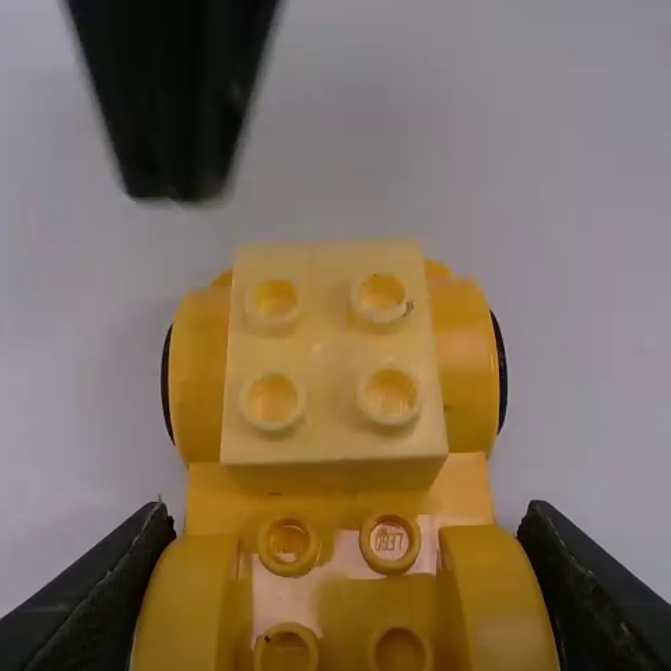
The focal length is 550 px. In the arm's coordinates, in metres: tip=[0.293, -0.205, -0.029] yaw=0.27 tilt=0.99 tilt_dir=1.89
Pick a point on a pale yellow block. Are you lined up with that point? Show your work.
Pale yellow block: at (334, 348)
Spot straight below the gripper: (334, 538)
Error right in the image ≈ 0.002 m
Error up in the image ≈ 0.022 m
Image right, in the arm's axes = (cos(yaw), sin(yaw)) = (cos(0.27), sin(0.27)) = (0.964, 0.267)
Image up, in the arm's axes = (-sin(yaw), cos(yaw)) = (-0.267, 0.964)
Move = error right × image right + error up × image up = 0.002 × (0.964, 0.267) + 0.022 × (-0.267, 0.964) = (-0.004, 0.022) m
Goal = tip + move = (0.293, -0.205) + (-0.004, 0.022) = (0.289, -0.183) m
Distance to move = √((-0.004)² + 0.022²) = 0.022 m
Lined up (within 0.02 m)? 0.022 ≥ 0.02, so no
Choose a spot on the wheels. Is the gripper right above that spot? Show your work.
Wheels: at (501, 369)
Spot straight below the gripper: (334, 538)
Error right in the image ≈ 0.031 m
Error up in the image ≈ 0.027 m
Image right, in the arm's axes = (cos(yaw), sin(yaw)) = (cos(0.27), sin(0.27)) = (0.964, 0.267)
Image up, in the arm's axes = (-sin(yaw), cos(yaw)) = (-0.267, 0.964)
Move = error right × image right + error up × image up = 0.031 × (0.964, 0.267) + 0.027 × (-0.267, 0.964) = (0.023, 0.034) m
Goal = tip + move = (0.293, -0.205) + (0.023, 0.034) = (0.316, -0.171) m
Distance to move = √(0.023² + 0.034²) = 0.041 m
Lined up (within 0.02 m)? 0.041 ≥ 0.02, so no
